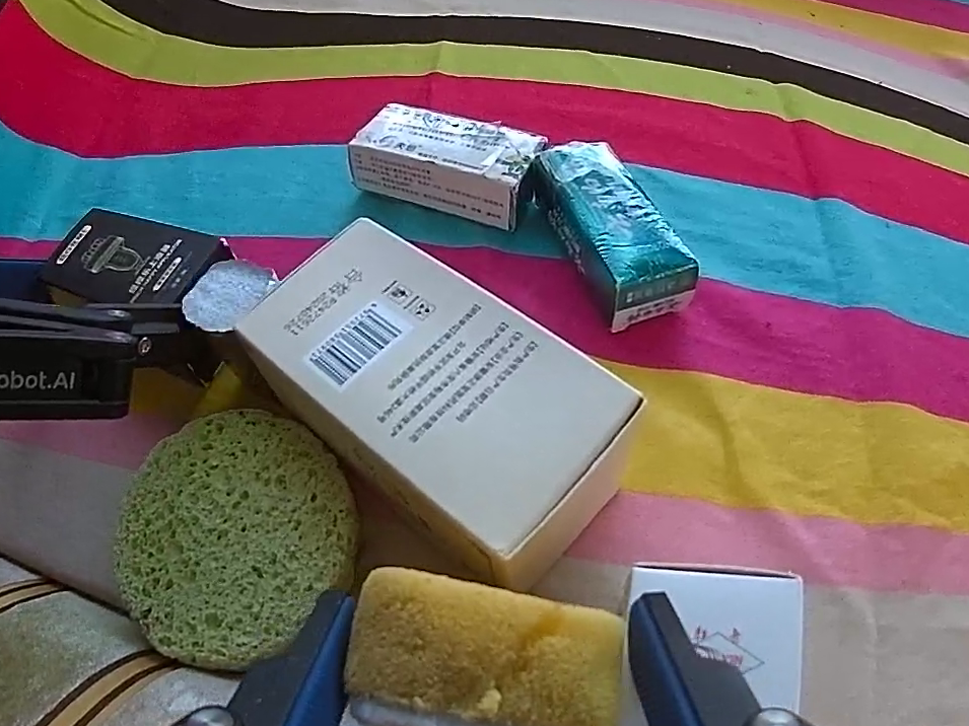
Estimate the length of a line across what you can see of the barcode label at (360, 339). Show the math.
Actual size ≈ 2.4 cm
Opposite edges: (322, 373), (394, 311)
Size in pixels = √((394 − 322)² + (373 − 311)²) = 95 px
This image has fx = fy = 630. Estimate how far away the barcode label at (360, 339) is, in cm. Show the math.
Depth = focal length × actual size / size in pixels = 630 × 2.4 / 95 = 15.9 cm
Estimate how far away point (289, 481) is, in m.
0.17
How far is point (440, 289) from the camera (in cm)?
15.3
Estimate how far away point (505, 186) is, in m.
0.21
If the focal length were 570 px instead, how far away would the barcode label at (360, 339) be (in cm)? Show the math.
Depth = focal length × actual size / size in pixels = 570 × 2.4 / 95 = 14.4 cm
